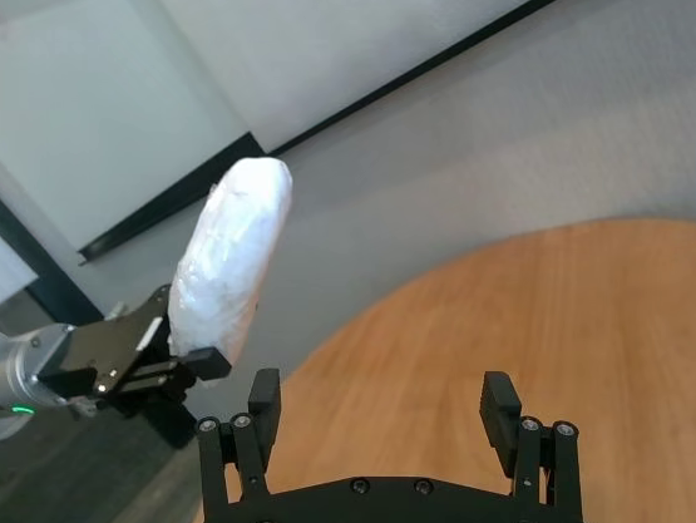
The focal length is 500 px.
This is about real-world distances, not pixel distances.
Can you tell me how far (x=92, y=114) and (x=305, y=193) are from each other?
0.635m

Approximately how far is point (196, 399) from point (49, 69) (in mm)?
1584

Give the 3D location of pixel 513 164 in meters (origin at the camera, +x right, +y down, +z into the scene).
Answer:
(0.195, -0.114, 0.581)

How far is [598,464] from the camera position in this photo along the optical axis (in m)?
0.319

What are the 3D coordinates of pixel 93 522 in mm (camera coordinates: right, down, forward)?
(-1171, 1200, 2273)

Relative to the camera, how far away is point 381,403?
510mm

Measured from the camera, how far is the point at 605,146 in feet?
1.662

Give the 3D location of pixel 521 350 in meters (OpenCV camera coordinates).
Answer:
(0.159, 0.082, 0.453)

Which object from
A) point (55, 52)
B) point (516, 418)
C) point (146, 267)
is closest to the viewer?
point (516, 418)

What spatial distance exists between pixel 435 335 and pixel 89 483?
2.711 metres

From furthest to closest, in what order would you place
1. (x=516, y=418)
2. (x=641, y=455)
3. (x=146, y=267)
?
(x=146, y=267) → (x=641, y=455) → (x=516, y=418)

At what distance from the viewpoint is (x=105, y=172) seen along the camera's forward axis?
4.204 ft

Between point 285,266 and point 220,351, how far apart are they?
2.512 feet

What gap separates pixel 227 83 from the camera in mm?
740

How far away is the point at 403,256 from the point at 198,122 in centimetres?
44.9

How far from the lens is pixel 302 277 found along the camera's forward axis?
1.024 meters

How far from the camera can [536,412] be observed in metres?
0.385

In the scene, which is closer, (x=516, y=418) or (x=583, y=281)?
(x=516, y=418)

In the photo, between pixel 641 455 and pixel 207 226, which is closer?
pixel 207 226

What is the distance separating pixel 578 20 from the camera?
1.467 feet

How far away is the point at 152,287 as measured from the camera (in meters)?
1.624

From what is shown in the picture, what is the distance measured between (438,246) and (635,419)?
1.419ft

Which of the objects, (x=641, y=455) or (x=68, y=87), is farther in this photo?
(x=68, y=87)
